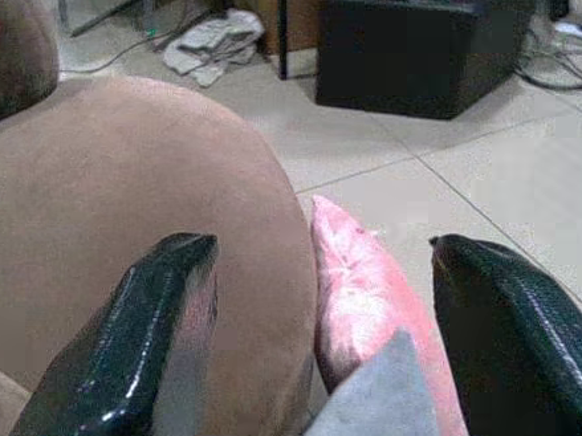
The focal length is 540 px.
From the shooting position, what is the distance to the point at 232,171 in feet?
2.152

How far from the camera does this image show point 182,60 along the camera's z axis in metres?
1.692

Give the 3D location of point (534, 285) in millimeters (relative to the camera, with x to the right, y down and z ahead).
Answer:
(34, 9, 75)

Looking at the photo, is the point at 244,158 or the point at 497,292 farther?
the point at 244,158

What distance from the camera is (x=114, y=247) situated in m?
0.544

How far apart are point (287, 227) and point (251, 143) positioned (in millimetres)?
162

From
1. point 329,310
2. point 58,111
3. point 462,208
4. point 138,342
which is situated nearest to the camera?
point 138,342

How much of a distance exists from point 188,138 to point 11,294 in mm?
291

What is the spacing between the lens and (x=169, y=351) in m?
0.066

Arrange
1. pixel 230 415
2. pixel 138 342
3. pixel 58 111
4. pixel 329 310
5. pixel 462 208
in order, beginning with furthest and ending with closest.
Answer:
pixel 462 208 → pixel 58 111 → pixel 329 310 → pixel 230 415 → pixel 138 342

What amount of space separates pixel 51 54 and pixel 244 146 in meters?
0.386

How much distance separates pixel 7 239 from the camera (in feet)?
1.821

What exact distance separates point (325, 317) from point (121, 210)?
247mm

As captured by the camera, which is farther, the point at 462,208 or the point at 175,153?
the point at 462,208

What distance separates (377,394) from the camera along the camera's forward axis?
0.458 m

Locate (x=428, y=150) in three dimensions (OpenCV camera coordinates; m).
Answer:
(0.343, -0.168, 1.347)

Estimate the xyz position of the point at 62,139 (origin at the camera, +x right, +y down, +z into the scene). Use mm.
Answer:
(-296, -102, 698)

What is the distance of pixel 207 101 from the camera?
0.804 metres

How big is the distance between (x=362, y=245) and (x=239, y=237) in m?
0.169

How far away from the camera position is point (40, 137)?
2.319ft

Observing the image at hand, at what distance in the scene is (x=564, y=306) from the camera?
7.2 centimetres

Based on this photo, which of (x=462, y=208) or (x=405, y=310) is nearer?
(x=405, y=310)

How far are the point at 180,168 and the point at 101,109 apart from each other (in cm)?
20.1
